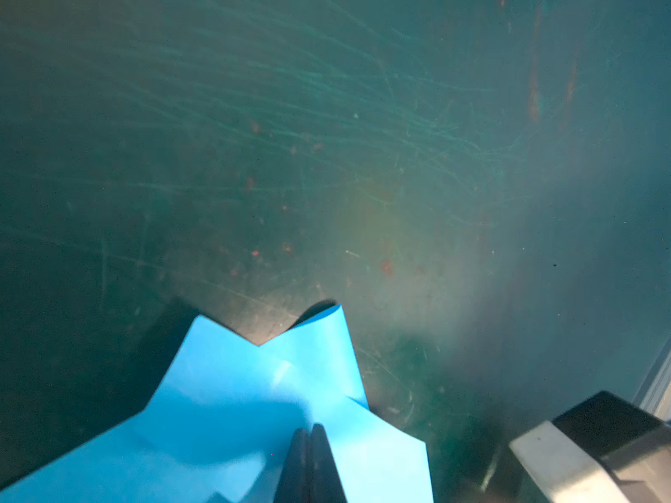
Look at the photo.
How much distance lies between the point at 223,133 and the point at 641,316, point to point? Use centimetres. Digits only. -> 44.6
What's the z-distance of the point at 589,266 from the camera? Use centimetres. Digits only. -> 23.1
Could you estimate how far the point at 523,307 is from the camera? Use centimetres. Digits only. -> 17.7
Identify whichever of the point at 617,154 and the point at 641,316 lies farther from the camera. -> point at 641,316
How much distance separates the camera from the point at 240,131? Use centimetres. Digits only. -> 7.8
